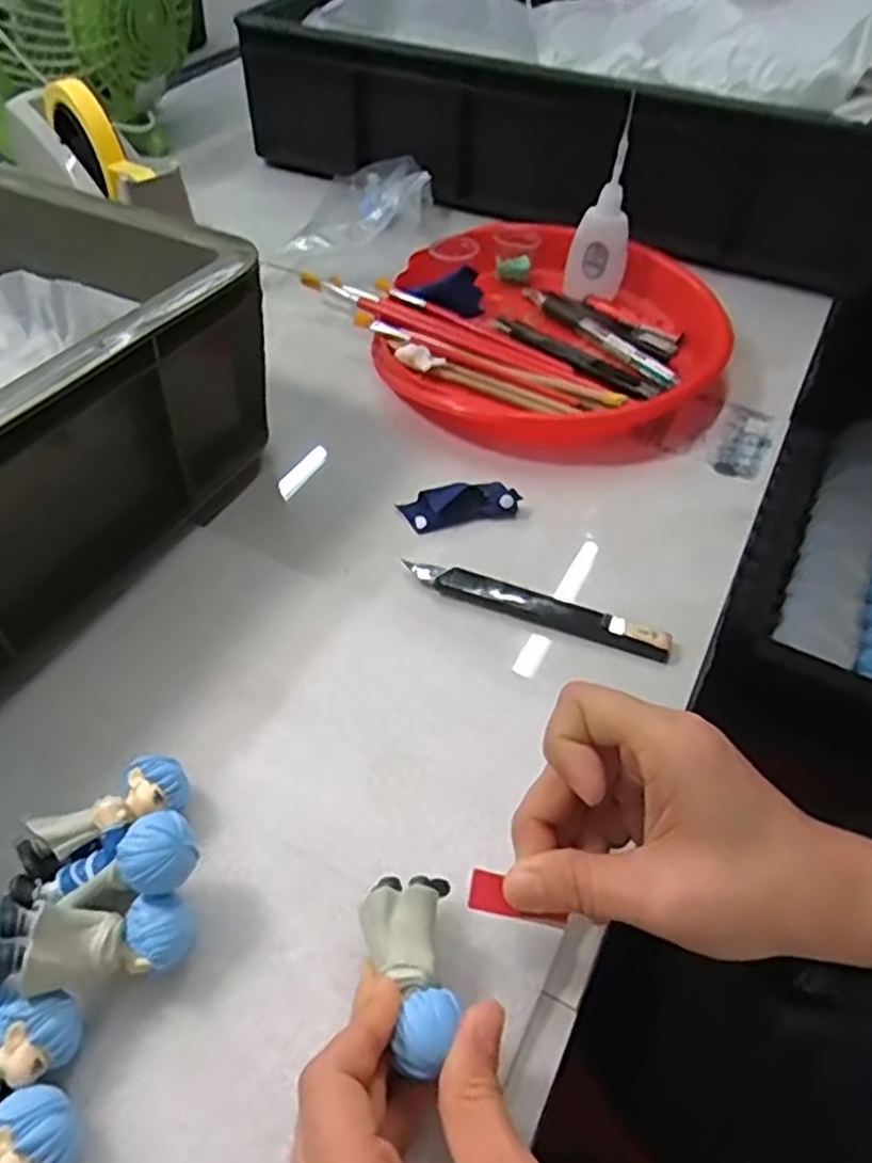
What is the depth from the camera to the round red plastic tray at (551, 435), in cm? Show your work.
Opposite edges: (373, 338), (718, 415)
True size parallel to the image plane ≈ 24.8 cm
Apparent size = √((718 − 373)² + (415 − 338)²) = 353 px
Focal length ≈ 770 px
Depth = focal length × true size ÷ apparent size = 770 × 24.8 ÷ 353 = 54.1 cm
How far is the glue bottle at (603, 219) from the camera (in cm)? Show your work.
Opposite edges: (634, 90), (581, 300)
True size parallel to the image plane ≈ 15.8 cm
Apparent size = √((634 − 581)² + (300 − 90)²) = 217 px
Depth = focal length × true size ÷ apparent size = 770 × 15.8 ÷ 217 = 56.1 cm
